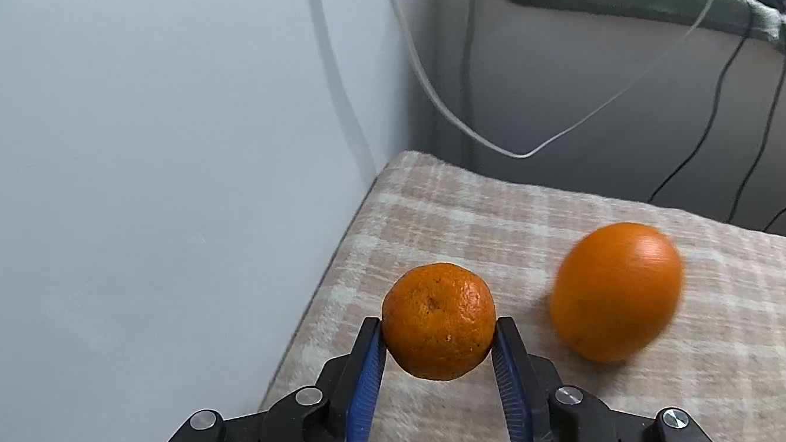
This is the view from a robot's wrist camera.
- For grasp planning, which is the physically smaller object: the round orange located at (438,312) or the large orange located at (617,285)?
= round orange
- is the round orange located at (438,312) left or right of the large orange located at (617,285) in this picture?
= left
